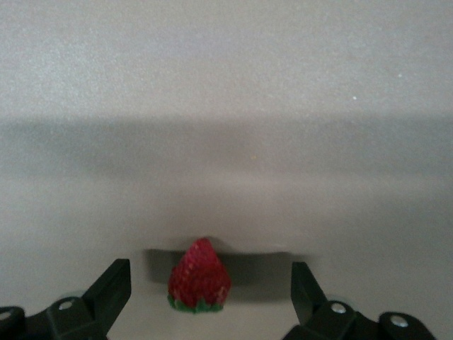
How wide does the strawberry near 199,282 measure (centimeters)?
3.2 cm
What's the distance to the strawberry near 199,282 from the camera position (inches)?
5.4 in
